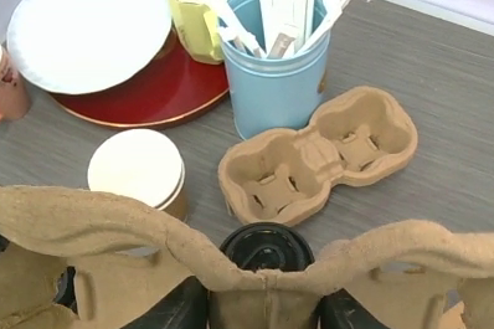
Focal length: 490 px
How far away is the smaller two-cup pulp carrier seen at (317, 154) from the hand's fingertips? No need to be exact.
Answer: 15 inches.
